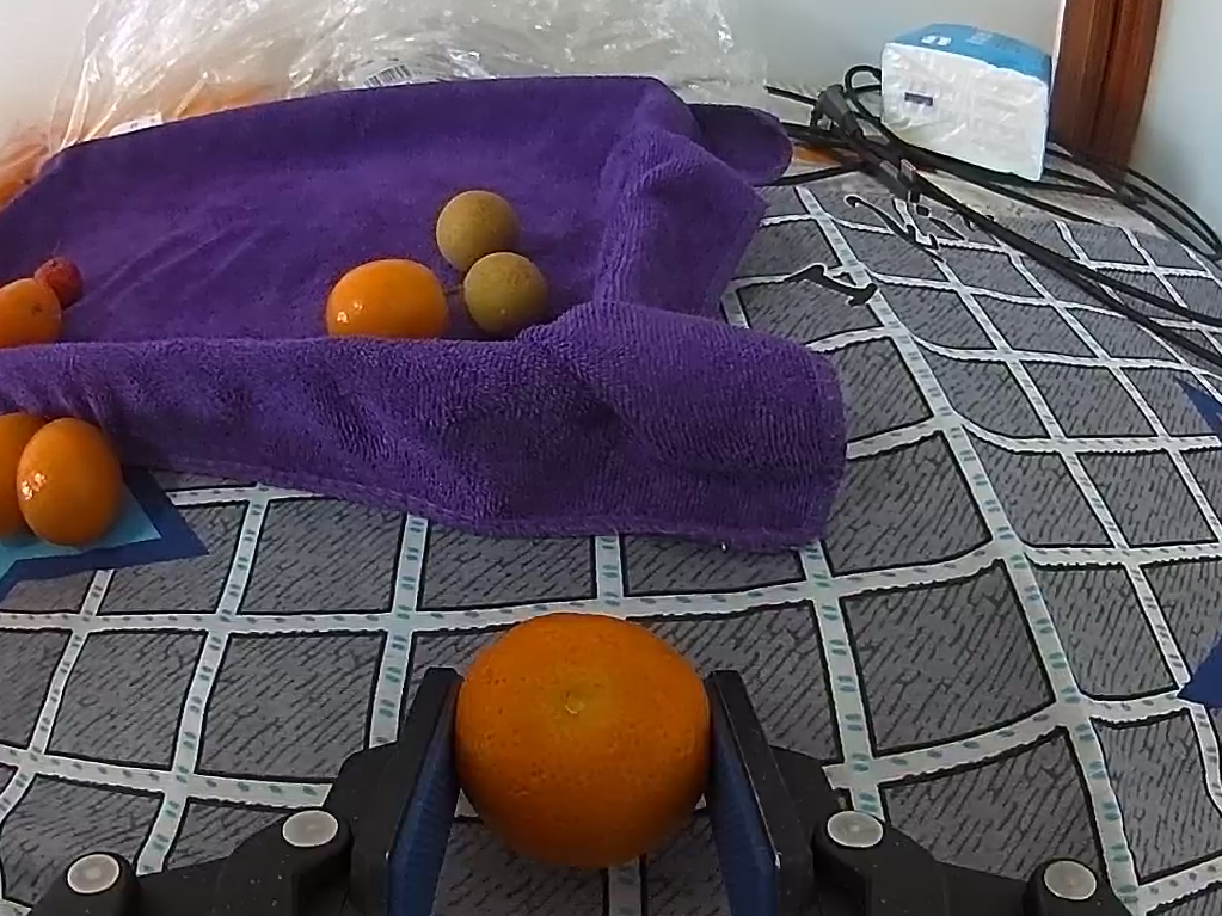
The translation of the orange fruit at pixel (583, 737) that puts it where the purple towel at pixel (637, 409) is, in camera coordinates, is 1.0 cm to the right, 5.0 cm up and 4.5 cm forward.
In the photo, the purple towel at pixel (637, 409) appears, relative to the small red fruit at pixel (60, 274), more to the right.
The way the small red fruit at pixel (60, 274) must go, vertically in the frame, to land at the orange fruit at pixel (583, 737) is down.
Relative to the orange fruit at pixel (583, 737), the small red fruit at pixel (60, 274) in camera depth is farther.
